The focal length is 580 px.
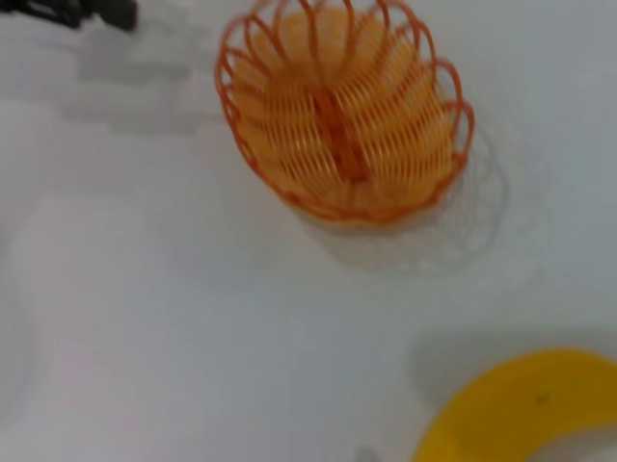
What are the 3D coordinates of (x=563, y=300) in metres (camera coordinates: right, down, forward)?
(0.119, 0.033, 0.282)

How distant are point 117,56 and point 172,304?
20.0 centimetres

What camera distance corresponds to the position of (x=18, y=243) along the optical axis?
33.1cm

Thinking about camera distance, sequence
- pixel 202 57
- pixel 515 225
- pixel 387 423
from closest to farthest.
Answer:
1. pixel 387 423
2. pixel 515 225
3. pixel 202 57

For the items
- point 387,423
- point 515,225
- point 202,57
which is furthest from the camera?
point 202,57

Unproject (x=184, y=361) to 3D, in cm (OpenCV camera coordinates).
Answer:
(-6.3, 6.3, 28.5)

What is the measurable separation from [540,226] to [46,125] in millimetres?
304

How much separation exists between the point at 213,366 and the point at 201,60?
0.21m

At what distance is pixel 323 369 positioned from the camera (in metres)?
0.28

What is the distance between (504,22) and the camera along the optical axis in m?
0.39

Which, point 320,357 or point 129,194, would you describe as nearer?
point 320,357

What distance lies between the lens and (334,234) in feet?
1.03

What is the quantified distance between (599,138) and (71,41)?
35.3cm

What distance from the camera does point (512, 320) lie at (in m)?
0.28

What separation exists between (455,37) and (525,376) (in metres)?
0.23

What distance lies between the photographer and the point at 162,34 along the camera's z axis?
413 mm

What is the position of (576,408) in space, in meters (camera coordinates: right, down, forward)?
(0.112, 0.075, 0.252)

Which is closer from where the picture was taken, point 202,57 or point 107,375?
point 107,375

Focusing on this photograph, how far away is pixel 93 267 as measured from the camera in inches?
12.50

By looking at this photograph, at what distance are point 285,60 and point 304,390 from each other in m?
0.20

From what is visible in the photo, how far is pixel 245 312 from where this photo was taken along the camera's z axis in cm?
29.5

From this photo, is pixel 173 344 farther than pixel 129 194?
No

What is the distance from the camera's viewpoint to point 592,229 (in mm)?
300
